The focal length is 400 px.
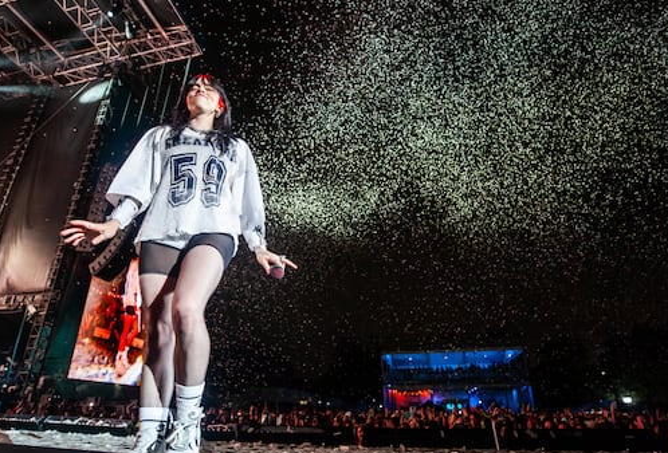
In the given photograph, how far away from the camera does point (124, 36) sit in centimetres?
1300

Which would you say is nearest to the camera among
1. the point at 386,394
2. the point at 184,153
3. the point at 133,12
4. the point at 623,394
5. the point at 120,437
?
the point at 184,153

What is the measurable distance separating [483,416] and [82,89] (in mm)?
17259

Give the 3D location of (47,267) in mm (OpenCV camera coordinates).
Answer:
(-8899, 1251, 12493)

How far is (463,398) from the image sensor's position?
32.2m

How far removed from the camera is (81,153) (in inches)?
537

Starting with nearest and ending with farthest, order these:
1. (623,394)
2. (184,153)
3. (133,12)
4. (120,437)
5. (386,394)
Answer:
(184,153) → (120,437) → (133,12) → (386,394) → (623,394)

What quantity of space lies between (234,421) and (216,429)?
13.8 feet

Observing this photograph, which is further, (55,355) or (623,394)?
(623,394)

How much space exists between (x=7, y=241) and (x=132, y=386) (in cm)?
664

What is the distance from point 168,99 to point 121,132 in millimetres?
2333

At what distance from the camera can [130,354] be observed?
49.2 ft

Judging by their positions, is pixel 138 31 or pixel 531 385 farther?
pixel 531 385

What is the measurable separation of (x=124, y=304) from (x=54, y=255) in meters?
3.49

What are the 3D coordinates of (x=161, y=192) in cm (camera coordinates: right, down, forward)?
(-108, -22, 250)

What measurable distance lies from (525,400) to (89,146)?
109ft

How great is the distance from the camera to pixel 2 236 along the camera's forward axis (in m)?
13.3

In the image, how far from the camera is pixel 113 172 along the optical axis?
47.5ft

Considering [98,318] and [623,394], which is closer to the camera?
[98,318]

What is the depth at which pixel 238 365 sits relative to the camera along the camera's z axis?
49.0 meters

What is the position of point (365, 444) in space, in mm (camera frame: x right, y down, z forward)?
(536, 3714, 7074)

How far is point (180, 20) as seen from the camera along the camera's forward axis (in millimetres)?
12572

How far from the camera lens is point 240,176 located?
2.73m
